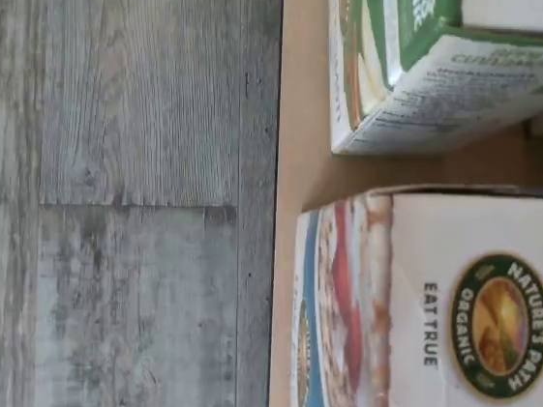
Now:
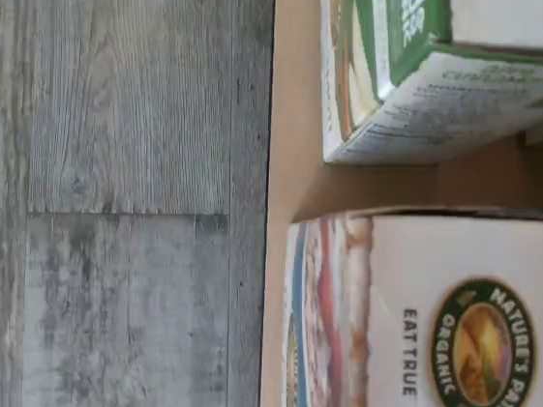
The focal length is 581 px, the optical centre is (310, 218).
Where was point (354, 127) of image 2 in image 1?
[363, 115]
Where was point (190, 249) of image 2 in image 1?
[199, 241]
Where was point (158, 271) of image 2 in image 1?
[167, 262]
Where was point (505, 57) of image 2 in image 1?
[513, 40]
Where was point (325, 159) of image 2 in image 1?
[333, 150]
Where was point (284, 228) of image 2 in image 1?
[293, 218]
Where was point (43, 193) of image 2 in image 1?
[54, 186]
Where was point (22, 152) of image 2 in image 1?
[34, 145]
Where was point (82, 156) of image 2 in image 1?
[93, 149]
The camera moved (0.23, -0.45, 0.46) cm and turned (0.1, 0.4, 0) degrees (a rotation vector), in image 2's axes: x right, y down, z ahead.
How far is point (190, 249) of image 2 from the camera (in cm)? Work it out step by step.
Match in image 1: (199, 241)
Lens distortion: small
With the camera's turn undone = (199, 241) rotated by (-0.1, -0.4, 0) degrees = (195, 242)
Parallax in y = 242 - 249 = -7 px, too small to triangulate
Depth: about 39.3 cm
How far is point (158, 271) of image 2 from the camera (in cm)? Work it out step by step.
Match in image 1: (167, 262)
Lens distortion: small
With the camera's turn undone = (167, 262) rotated by (-0.1, -0.4, 0) degrees = (163, 263)
Parallax in y = 263 - 271 = -8 px, too small to triangulate
Depth: about 39.1 cm
